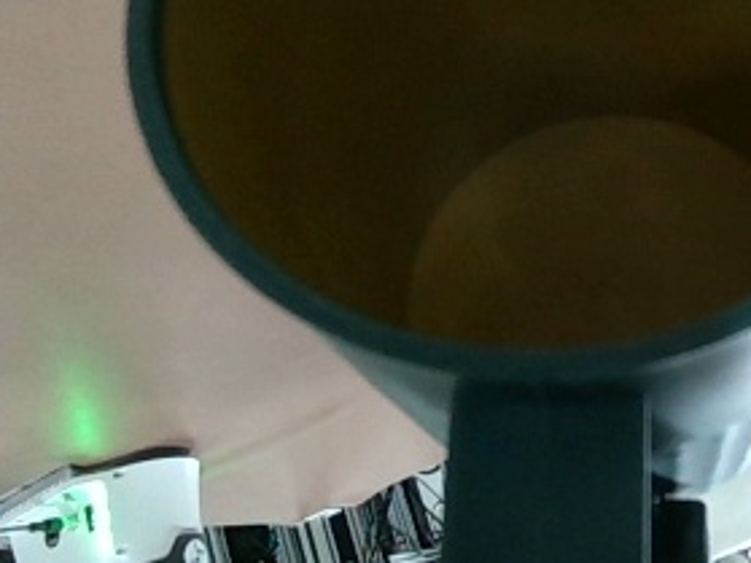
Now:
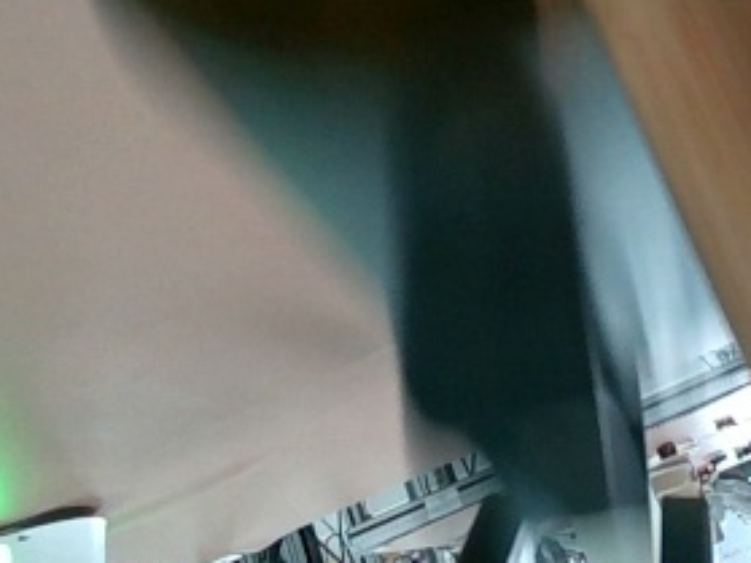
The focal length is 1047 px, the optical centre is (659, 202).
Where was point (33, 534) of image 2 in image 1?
[128, 472]
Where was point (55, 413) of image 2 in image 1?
[133, 338]
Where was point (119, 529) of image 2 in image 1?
[214, 472]
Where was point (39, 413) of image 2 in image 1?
[117, 338]
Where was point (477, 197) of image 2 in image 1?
moved
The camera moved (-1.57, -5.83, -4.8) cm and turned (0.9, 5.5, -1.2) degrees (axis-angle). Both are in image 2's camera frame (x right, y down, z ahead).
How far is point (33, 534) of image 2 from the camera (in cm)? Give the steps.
Match in image 1: (128, 472)
Lens distortion: too large to triangulate
Depth ≈ 108.8 cm
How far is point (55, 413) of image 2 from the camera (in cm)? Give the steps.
Match in image 1: (133, 338)
Lens distortion: too large to triangulate
Depth ≈ 84.3 cm
